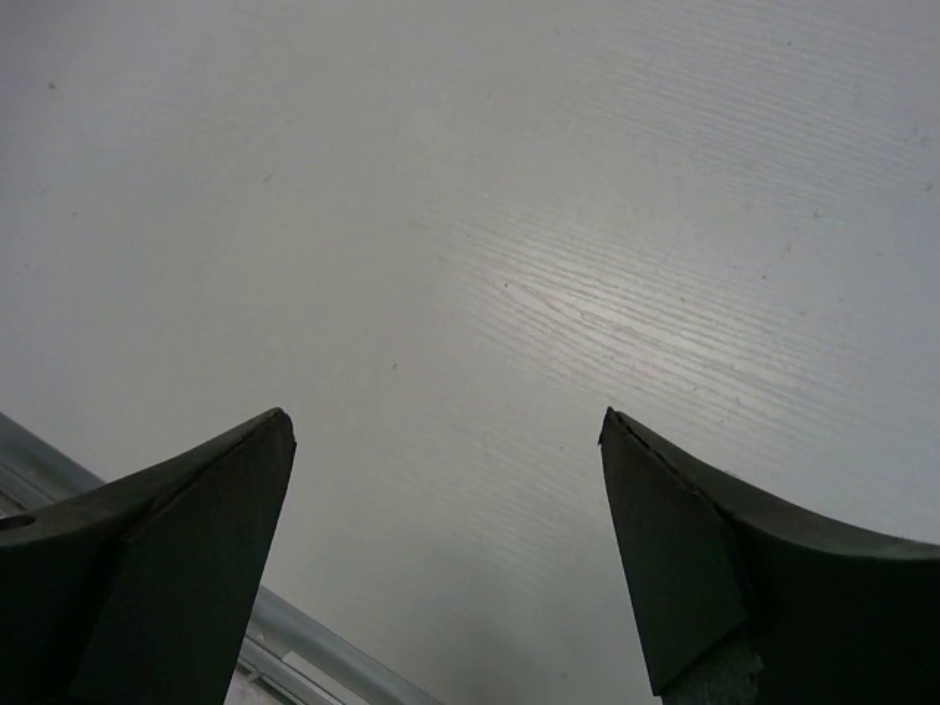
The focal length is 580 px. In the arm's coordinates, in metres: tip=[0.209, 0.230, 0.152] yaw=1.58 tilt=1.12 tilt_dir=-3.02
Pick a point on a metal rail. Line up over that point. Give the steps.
Metal rail: pixel (316, 661)
Going straight down, the gripper lands at: (526, 456)
Gap right in the image ≈ -0.109 m
Gap up in the image ≈ -0.102 m
Image right, in the arm's axes = (cos(yaw), sin(yaw)) = (cos(1.58), sin(1.58)) = (-0.009, 1.000)
Image up, in the arm's axes = (-sin(yaw), cos(yaw)) = (-1.000, -0.009)
Move = gap right × image right + gap up × image up = -0.109 × (-0.009, 1.000) + (-0.102) × (-1.000, -0.009) = (0.103, -0.108) m
New position = tip + move = (0.209, 0.230) + (0.103, -0.108) = (0.312, 0.122) m
Distance to move = √(0.103² + (-0.108)²) = 0.149 m
Lined up before the move (within 0.02 m)? 0.149 ≥ 0.02, so no
